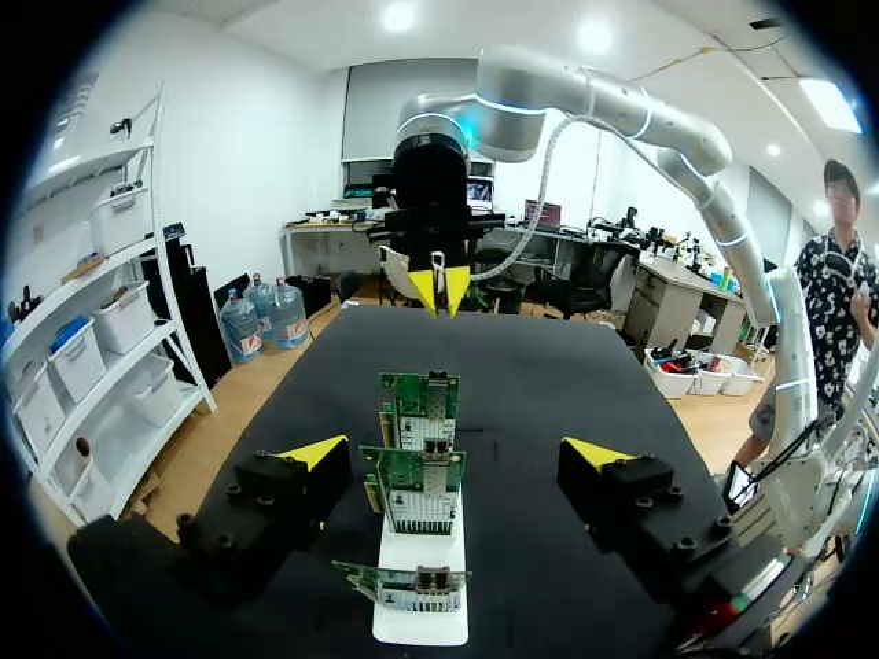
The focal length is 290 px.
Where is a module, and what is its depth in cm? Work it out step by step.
Location: (422, 411)
Edge pixels: (382, 410), (456, 410)
Size in the image = 456 - 382 = 74 px
True size ≈ 6.5 cm
Distance from the camera = focal length * true size / size in the image = 290 * 6.5 / 74 = 25.5 cm
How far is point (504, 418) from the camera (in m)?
0.395
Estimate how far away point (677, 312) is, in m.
1.532
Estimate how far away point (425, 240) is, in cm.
26.0
